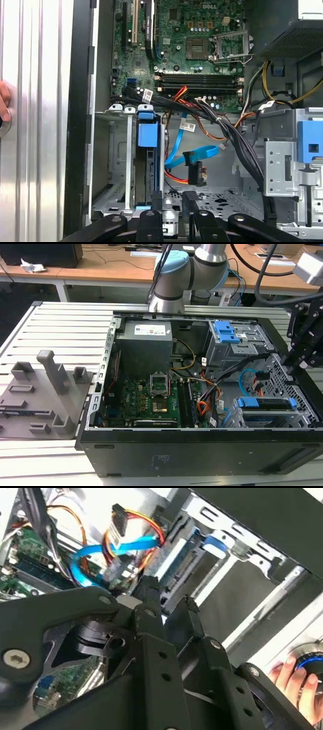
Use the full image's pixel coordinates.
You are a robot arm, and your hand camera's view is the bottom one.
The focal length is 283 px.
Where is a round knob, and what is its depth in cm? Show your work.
Pixel: (315, 662)
Endpoints: (308, 643), (322, 693)
Size in the image = √((322 − 308)² + (693 − 643)²) = 52 px
Actual size ≈ 8.2 cm
Depth = focal length × actual size / size in the image = 283 × 8.2 / 52 = 44.6 cm
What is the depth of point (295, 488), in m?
0.167
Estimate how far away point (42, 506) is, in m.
0.224
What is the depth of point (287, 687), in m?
0.437
